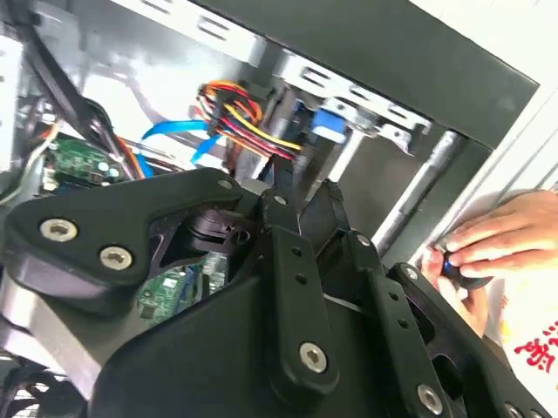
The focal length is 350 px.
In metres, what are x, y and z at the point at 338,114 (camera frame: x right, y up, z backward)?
(0.031, 0.047, -0.175)

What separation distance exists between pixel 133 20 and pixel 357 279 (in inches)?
10.91

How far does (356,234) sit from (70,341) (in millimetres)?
91

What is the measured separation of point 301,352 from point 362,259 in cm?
5.4

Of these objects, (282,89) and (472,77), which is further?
(282,89)

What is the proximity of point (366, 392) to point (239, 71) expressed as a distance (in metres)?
0.286

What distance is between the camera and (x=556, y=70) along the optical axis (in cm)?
34.5

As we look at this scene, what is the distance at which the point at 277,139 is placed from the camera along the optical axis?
0.177 metres

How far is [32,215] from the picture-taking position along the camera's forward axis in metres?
0.066

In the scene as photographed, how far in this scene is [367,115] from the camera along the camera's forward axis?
0.583 feet

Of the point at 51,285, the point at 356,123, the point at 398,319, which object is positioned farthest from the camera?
the point at 356,123

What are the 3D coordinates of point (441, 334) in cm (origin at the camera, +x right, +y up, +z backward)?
(4.8, -3.7, -9.9)

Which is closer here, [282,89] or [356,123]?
[356,123]

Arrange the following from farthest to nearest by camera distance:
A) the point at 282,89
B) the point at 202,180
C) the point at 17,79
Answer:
the point at 282,89, the point at 17,79, the point at 202,180

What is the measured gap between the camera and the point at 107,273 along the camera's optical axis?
0.206ft

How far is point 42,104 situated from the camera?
0.219 meters

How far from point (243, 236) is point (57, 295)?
5.6cm

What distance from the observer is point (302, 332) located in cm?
6.6

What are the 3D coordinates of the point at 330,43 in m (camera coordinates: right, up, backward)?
(0.022, 0.068, -0.143)

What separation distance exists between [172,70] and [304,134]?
174 millimetres

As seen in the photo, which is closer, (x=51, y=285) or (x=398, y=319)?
(x=51, y=285)

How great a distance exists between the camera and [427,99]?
0.160 metres

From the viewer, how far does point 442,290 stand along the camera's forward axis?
41.2 centimetres
